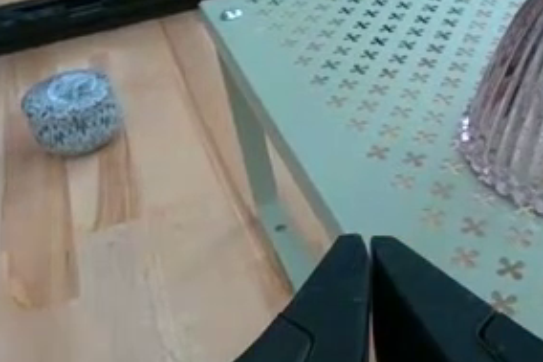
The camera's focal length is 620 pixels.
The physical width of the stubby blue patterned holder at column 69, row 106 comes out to 2.3 inches.
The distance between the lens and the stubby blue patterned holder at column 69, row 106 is 16.3 inches.
